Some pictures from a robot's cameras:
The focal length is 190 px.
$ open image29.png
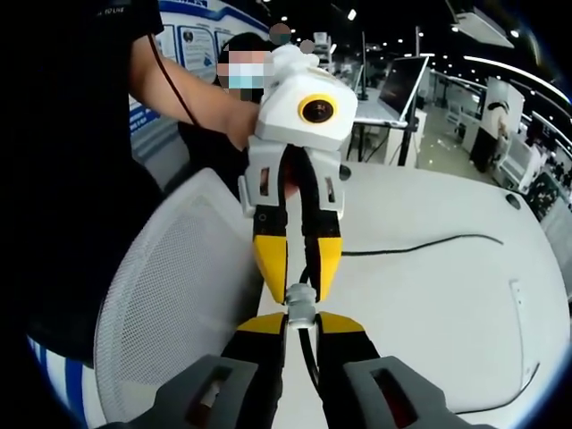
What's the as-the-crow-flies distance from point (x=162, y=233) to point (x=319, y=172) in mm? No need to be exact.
around 229 millimeters

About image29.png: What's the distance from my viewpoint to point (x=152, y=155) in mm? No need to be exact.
around 1165 millimeters

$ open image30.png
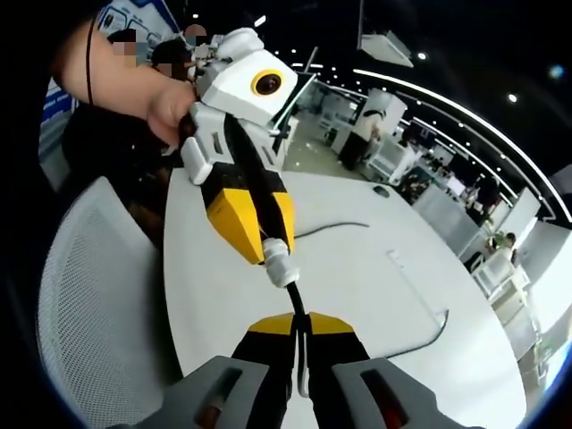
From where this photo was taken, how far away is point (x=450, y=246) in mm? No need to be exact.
around 806 millimeters

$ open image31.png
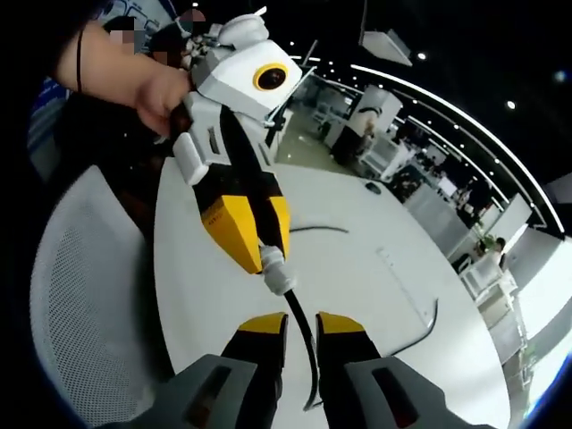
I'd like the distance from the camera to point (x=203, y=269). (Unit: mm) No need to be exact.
around 289 millimeters

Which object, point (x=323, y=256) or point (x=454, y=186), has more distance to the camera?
point (x=454, y=186)

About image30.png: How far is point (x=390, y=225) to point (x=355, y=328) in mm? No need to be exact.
around 496 millimeters

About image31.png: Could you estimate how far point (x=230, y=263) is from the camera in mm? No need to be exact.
around 322 millimeters

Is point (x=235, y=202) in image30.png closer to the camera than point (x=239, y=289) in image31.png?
yes

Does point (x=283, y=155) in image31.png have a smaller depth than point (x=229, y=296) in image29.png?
no

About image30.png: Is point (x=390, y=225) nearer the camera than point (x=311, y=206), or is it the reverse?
point (x=311, y=206)

